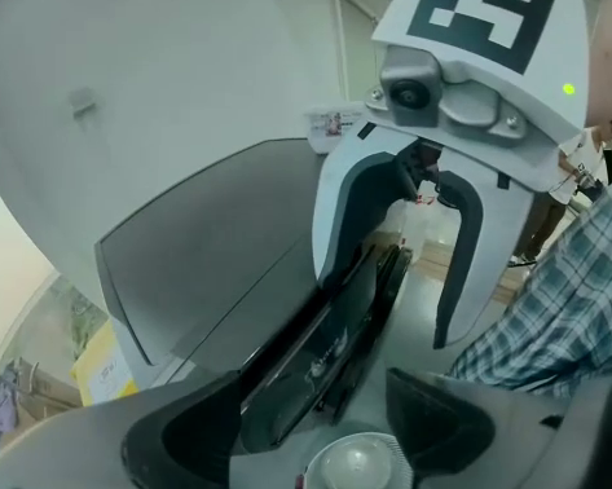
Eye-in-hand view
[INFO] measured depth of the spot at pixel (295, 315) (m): 0.144
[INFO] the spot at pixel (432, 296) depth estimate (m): 1.099
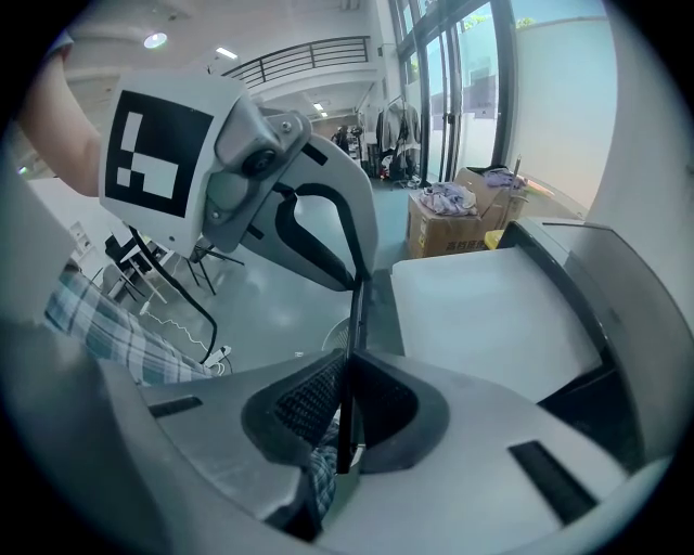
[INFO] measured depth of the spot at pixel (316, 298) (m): 1.219
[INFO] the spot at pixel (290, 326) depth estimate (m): 1.083
